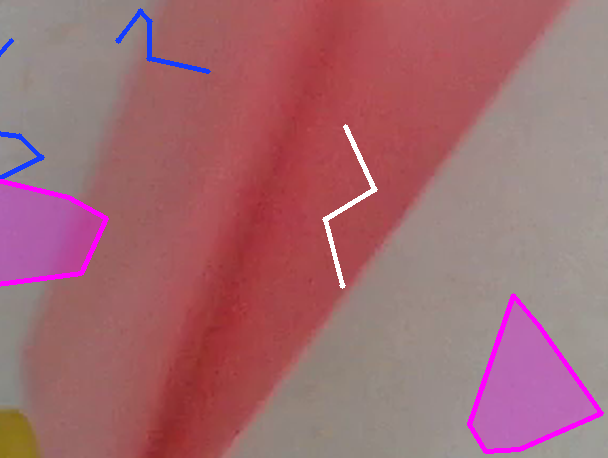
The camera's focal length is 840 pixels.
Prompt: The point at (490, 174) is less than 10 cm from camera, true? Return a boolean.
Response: false

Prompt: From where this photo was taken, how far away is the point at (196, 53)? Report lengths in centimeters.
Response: approximately 20.9 cm

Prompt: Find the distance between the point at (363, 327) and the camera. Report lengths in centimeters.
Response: approximately 21.8 cm

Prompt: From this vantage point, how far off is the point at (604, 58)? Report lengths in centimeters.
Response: approximately 22.2 cm

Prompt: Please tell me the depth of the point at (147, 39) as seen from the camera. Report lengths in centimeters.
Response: approximately 20.8 cm

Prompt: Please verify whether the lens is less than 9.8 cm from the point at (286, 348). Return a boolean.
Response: false

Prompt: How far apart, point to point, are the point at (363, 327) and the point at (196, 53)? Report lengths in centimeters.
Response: approximately 8.2 cm

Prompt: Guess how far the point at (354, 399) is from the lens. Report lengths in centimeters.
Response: approximately 21.9 cm

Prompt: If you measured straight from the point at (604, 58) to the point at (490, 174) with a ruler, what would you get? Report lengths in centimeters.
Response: approximately 4.6 cm

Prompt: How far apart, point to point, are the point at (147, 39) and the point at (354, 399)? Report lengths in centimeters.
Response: approximately 10.6 cm

